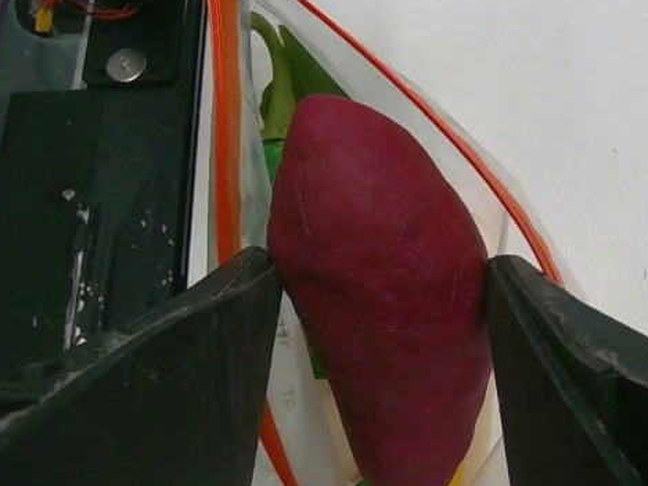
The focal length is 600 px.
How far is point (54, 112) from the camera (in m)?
0.44
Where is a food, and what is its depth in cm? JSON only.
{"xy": [374, 243], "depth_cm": 12.5}
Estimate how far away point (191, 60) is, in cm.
45.8
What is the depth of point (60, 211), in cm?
40.8
